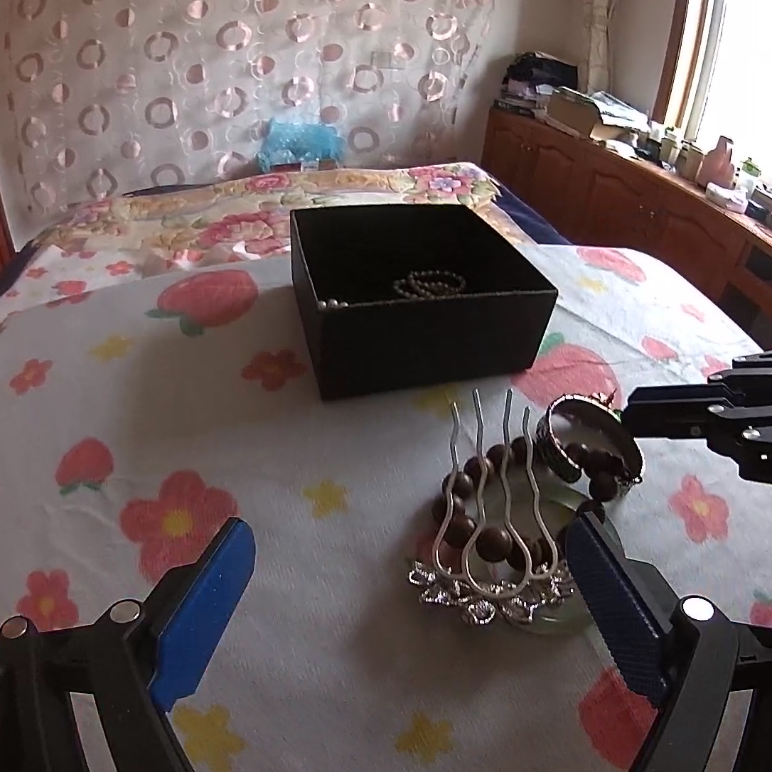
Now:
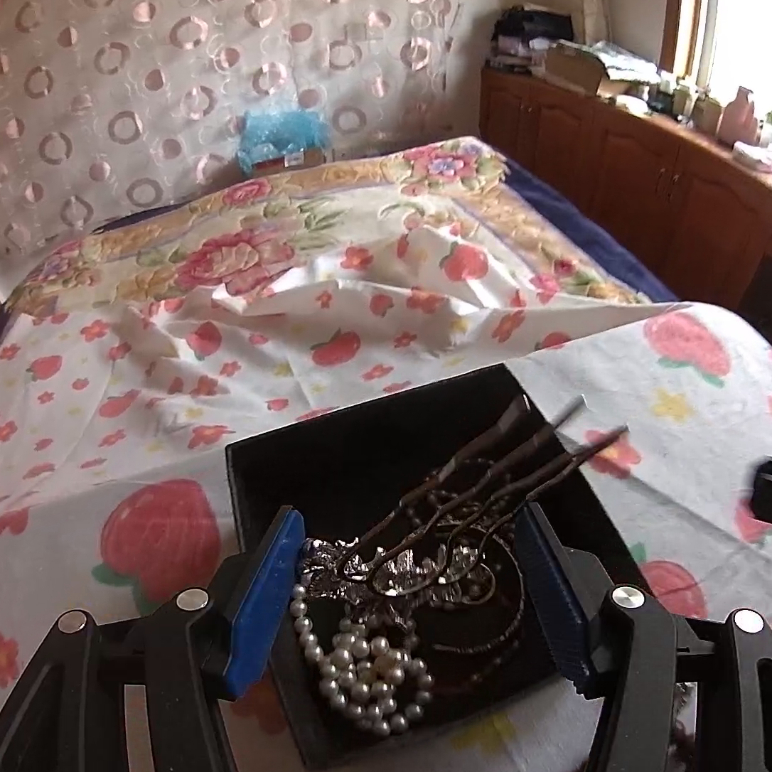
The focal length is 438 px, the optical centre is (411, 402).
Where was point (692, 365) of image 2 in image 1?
[613, 271]
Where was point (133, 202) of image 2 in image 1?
[155, 183]
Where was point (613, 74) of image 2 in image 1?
[607, 119]
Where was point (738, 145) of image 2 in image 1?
[710, 186]
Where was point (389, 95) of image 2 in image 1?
[402, 122]
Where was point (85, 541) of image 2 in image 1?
[144, 299]
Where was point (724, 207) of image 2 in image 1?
[694, 241]
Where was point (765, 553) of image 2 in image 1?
[671, 370]
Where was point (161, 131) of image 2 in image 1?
[193, 122]
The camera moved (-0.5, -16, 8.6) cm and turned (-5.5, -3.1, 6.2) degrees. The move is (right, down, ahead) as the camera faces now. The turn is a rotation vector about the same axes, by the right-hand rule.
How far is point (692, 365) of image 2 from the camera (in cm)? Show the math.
Same point in image 1: (613, 271)
Lens distortion: too large to triangulate
Depth by eye: about 27.5 cm
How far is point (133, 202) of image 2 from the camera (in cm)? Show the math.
Same point in image 1: (155, 183)
Lens distortion: too large to triangulate
Depth by eye: about 144.9 cm
